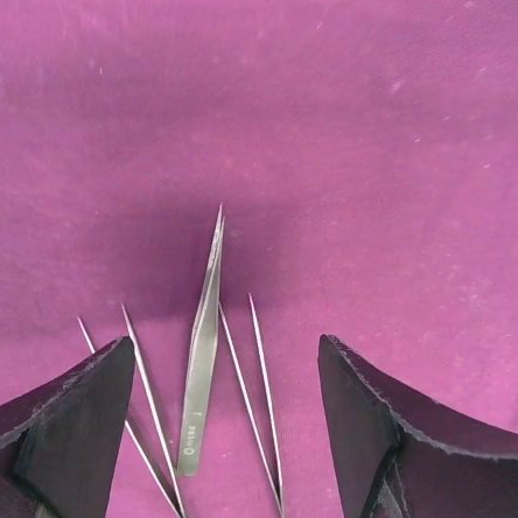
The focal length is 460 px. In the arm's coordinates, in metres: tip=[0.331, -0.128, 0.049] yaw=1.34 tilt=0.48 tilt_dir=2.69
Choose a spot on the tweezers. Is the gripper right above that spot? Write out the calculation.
Tweezers: pixel (204, 336)
Where the gripper would land: (221, 298)
Offset right in the picture ≈ -0.006 m
Offset up in the picture ≈ -0.017 m
Picture right, in the arm's axes = (cos(yaw), sin(yaw)) = (cos(1.34), sin(1.34)) = (0.229, 0.973)
Picture up, in the arm's axes = (-sin(yaw), cos(yaw)) = (-0.973, 0.229)
Move = offset right × picture right + offset up × picture up = -0.006 × (0.229, 0.973) + (-0.017) × (-0.973, 0.229) = (0.015, -0.010) m
Goal = tip + move = (0.331, -0.128) + (0.015, -0.010) = (0.346, -0.138) m
Length of the move = √(0.015² + (-0.010)²) = 0.018 m
Lined up (within 0.02 m)? 0.018 < 0.02, so yes
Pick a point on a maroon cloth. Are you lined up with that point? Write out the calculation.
Maroon cloth: pixel (404, 144)
Where the gripper would land: (221, 298)
Offset right in the picture ≈ 0.067 m
Offset up in the picture ≈ 0.059 m
Picture right, in the arm's axes = (cos(yaw), sin(yaw)) = (cos(1.34), sin(1.34)) = (0.229, 0.973)
Picture up, in the arm's axes = (-sin(yaw), cos(yaw)) = (-0.973, 0.229)
Move = offset right × picture right + offset up × picture up = 0.067 × (0.229, 0.973) + 0.059 × (-0.973, 0.229) = (-0.042, 0.079) m
Goal = tip + move = (0.331, -0.128) + (-0.042, 0.079) = (0.289, -0.049) m
Length of the move = √((-0.042)² + 0.079²) = 0.089 m
Lined up (within 0.02 m)? 0.089 ≥ 0.02, so no
